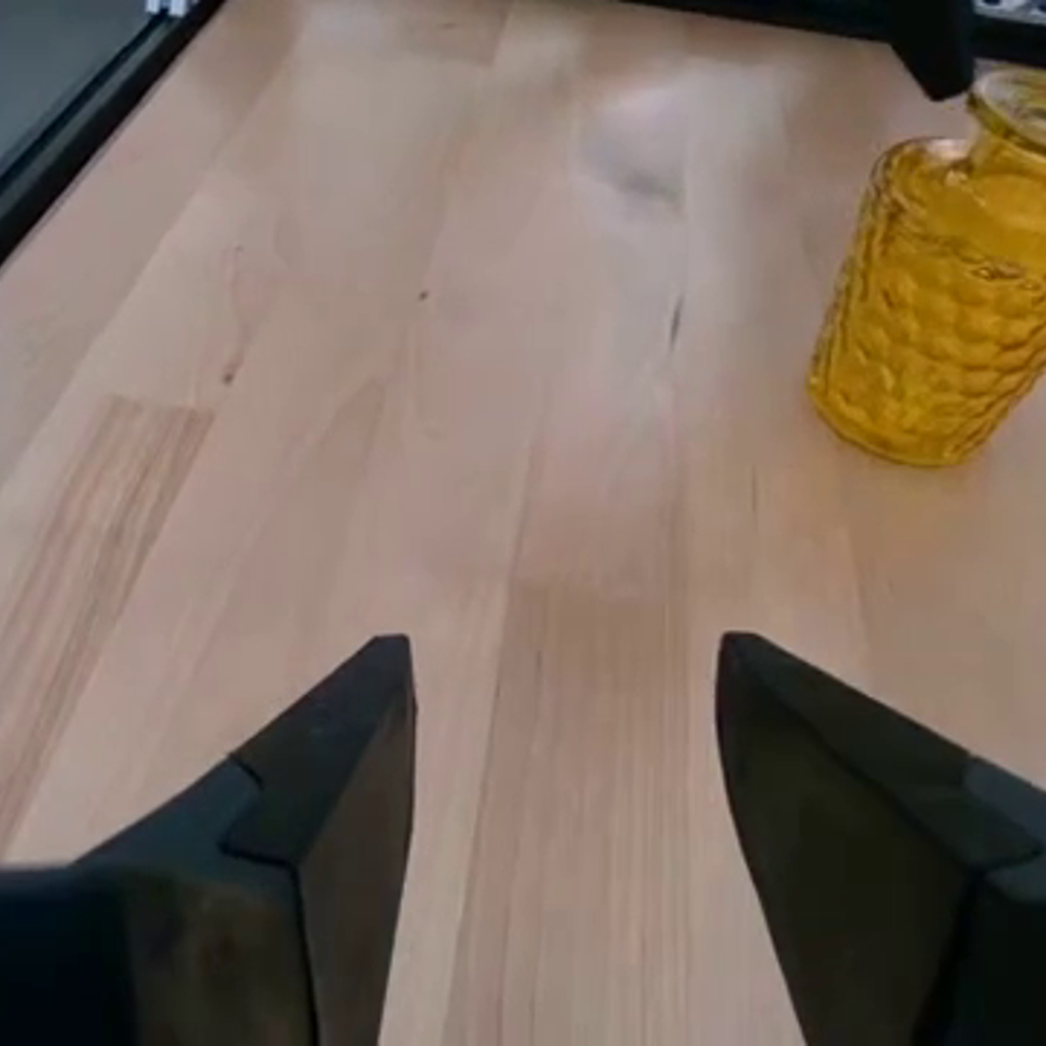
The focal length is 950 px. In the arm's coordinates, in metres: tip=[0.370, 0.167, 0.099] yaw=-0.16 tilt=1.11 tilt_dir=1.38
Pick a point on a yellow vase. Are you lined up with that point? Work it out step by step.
Yellow vase: pixel (992, 257)
Going straight down, the gripper lands at: (495, 982)
Error right in the picture ≈ 0.124 m
Error up in the picture ≈ 0.154 m
Picture right, in the arm's axes = (cos(yaw), sin(yaw)) = (cos(-0.16), sin(-0.16)) = (0.987, -0.159)
Picture up, in the arm's axes = (-sin(yaw), cos(yaw)) = (0.159, 0.987)
Move = error right × picture right + error up × picture up = 0.124 × (0.987, -0.159) + 0.154 × (0.159, 0.987) = (0.147, 0.132) m
Goal = tip + move = (0.370, 0.167) + (0.147, 0.132) = (0.517, 0.299) m
Length of the move = √(0.147² + 0.132²) = 0.198 m
Lined up (within 0.02 m)? 0.198 ≥ 0.02, so no
